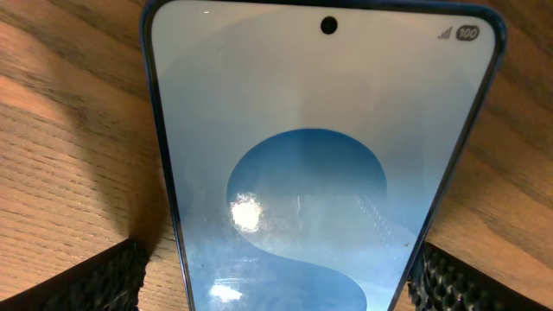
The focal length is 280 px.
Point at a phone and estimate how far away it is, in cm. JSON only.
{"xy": [317, 95], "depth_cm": 6.8}
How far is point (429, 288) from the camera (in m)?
0.084
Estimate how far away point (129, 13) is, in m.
0.061
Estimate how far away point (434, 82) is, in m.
0.068
